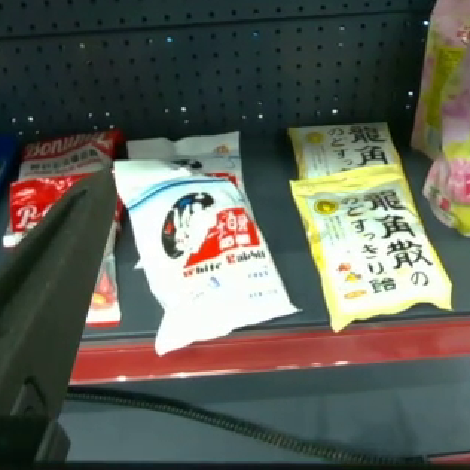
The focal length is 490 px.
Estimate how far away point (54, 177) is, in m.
0.53
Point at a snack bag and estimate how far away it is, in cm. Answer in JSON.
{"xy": [382, 274], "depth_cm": 46.4}
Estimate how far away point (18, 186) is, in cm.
52.1
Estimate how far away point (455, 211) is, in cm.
51.4
